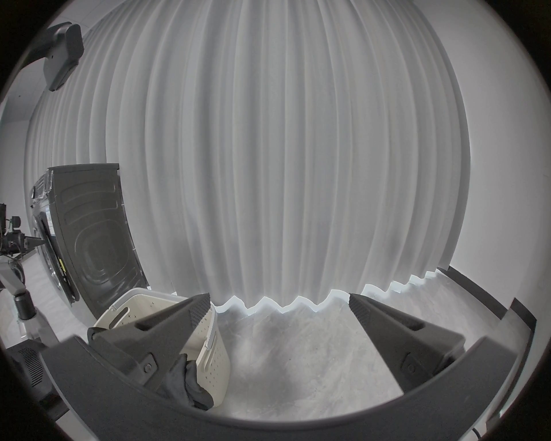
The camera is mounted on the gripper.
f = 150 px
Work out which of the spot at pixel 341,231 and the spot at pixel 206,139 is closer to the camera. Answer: The spot at pixel 206,139
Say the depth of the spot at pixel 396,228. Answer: ~68.9 cm
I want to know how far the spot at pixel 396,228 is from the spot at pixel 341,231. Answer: ~36.1 cm
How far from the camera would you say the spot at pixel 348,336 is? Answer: ~56.7 cm
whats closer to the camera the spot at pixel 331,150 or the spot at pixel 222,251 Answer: The spot at pixel 331,150
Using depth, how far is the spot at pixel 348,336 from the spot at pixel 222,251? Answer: ~74.4 cm
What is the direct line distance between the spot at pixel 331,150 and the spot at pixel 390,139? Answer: ~33.0 cm
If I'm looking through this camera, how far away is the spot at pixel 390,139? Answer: ~54.5 cm
